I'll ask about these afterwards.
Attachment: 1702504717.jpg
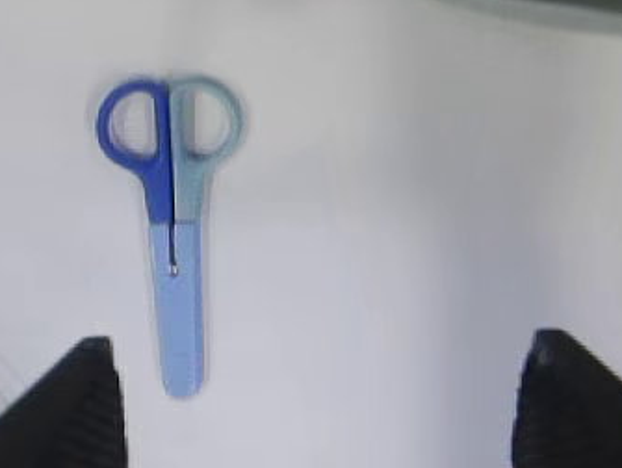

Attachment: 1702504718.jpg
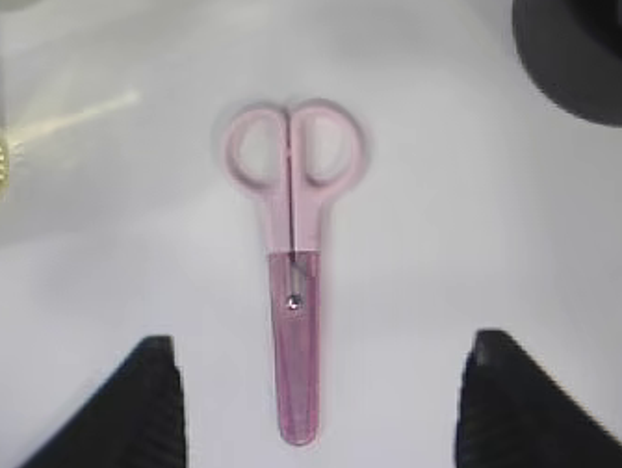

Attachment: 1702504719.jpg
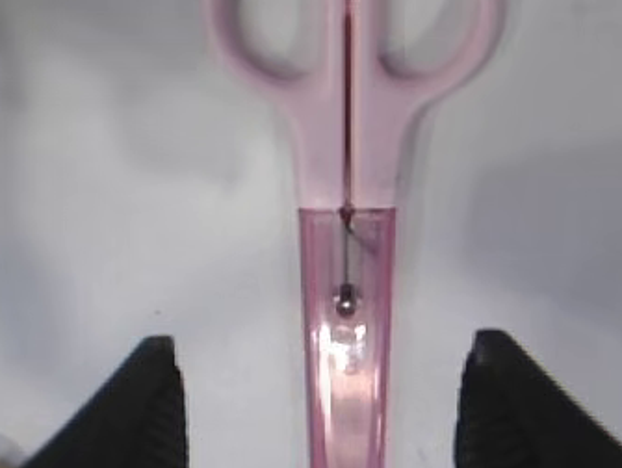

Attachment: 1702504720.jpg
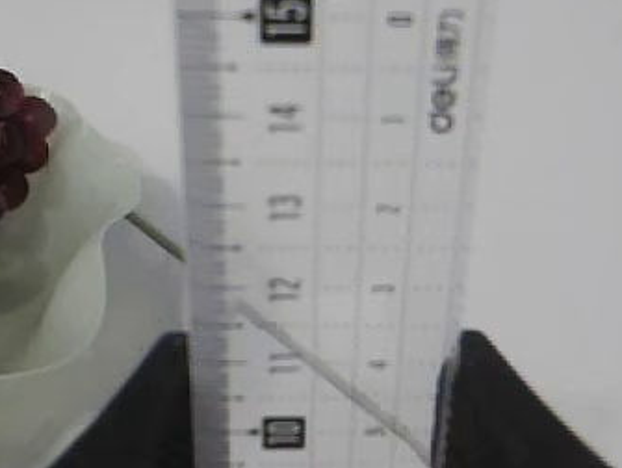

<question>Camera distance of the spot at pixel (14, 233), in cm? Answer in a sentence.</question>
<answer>In this image, the depth of the spot at pixel (14, 233) is roughly 37.5 cm.</answer>
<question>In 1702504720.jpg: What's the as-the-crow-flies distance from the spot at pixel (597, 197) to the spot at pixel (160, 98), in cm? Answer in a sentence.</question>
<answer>Between the spot at pixel (597, 197) and the spot at pixel (160, 98), the distance is 22.8 cm.</answer>
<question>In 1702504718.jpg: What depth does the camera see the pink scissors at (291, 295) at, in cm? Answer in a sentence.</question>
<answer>Along the camera's viewing axis, the pink scissors at (291, 295) are 33.3 cm out.</answer>
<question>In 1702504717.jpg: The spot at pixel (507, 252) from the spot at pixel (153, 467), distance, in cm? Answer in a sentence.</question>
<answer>The distance separating the spot at pixel (507, 252) and the spot at pixel (153, 467) is roughly 15.8 cm.</answer>
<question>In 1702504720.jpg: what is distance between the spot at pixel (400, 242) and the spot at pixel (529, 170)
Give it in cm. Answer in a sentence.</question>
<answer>The vector from the spot at pixel (400, 242) to the spot at pixel (529, 170) has a length of 35.0 cm.</answer>
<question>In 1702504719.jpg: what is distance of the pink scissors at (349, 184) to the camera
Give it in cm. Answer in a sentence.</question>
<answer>The picture puts the pink scissors at (349, 184) at a depth of 17.3 cm.</answer>
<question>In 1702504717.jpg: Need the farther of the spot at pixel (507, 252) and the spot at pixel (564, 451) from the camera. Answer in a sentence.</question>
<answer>When the spot at pixel (507, 252) and the spot at pixel (564, 451) are compared by camera distance, the farther is the spot at pixel (507, 252).</answer>
